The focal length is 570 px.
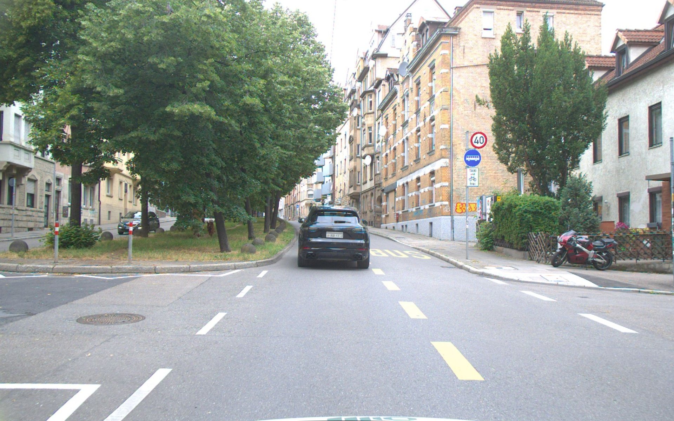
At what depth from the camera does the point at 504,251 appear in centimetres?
2223

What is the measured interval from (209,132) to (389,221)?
34807mm

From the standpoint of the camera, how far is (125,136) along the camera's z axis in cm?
1581

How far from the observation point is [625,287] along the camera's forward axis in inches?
559

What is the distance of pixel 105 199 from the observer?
50.5 metres

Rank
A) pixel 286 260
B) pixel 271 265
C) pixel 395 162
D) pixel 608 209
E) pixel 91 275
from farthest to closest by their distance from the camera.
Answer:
pixel 395 162, pixel 608 209, pixel 286 260, pixel 271 265, pixel 91 275

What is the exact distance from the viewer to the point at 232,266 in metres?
14.4

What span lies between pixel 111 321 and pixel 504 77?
18510 mm

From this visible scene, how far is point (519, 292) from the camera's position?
1185 centimetres

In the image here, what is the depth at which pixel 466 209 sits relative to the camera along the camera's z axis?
33400 mm

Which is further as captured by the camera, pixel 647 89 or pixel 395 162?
pixel 395 162

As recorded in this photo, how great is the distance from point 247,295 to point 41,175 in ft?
107

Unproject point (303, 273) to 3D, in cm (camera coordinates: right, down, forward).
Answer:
(-94, 155, 1384)

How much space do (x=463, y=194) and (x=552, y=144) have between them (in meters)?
10.8

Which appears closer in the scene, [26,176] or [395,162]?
[26,176]

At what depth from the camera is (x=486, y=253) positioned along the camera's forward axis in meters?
21.8

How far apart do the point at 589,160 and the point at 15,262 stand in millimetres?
23851

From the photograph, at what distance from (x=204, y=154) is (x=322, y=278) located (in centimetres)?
610

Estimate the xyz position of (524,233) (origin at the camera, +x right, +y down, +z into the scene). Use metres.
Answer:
(6.29, 0.88, 19.60)

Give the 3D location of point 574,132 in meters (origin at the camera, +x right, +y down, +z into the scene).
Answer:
(8.77, -2.70, 21.38)

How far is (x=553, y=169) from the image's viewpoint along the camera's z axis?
21.8 meters

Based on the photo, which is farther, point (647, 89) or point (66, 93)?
point (647, 89)

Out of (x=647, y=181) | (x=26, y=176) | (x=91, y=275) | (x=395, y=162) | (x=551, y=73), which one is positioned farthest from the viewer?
(x=395, y=162)
